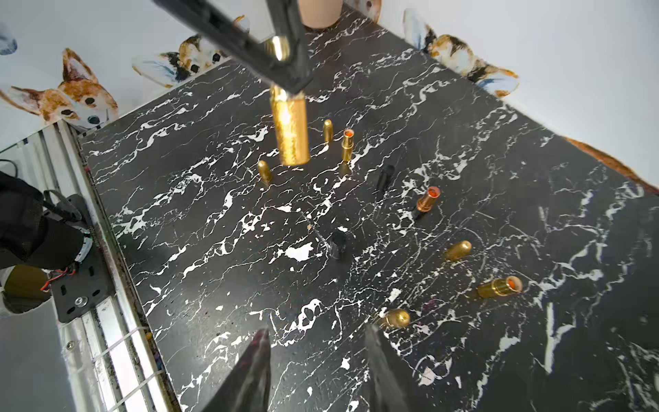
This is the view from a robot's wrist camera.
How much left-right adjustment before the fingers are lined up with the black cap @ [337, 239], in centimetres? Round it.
Right by 2 centimetres.
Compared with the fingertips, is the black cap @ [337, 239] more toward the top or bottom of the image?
Top.
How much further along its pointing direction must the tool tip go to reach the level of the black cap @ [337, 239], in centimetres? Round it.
21 centimetres.
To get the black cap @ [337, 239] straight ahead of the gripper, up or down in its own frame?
Down.
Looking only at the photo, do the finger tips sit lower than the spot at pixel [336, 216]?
Yes.
